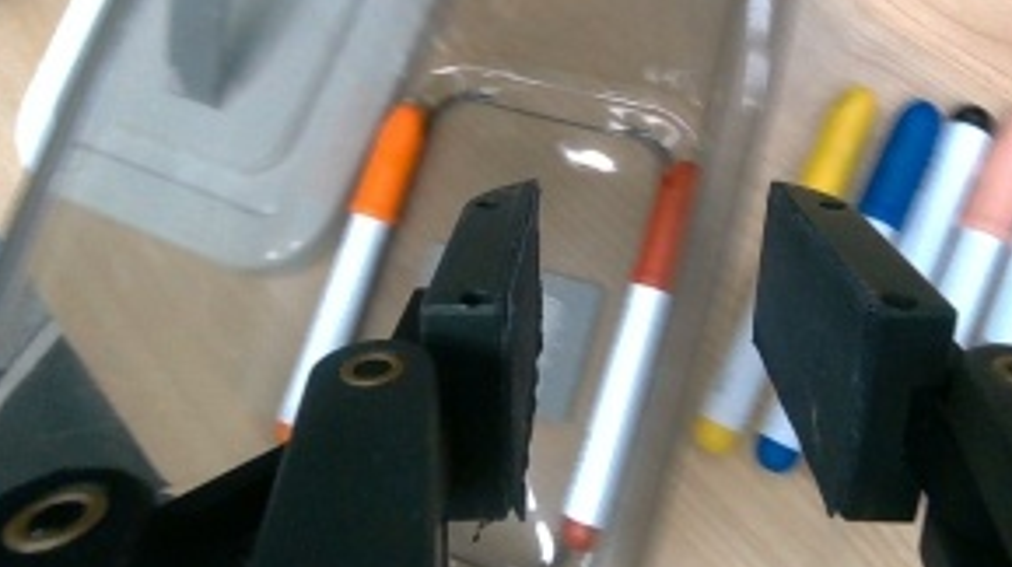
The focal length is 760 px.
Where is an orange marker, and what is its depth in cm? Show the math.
Pixel: (600, 460)
Endpoints: (576, 546), (689, 163)
Span in pixels = √((689 - 576)² + (546 - 163)²) = 399 px
Actual span ≈ 13.7 cm
Distance = focal length · actual span / span in pixels = 760 · 13.7 / 399 = 26.1 cm
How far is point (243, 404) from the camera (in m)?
0.299
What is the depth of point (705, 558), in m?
0.255
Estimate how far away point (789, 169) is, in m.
0.280
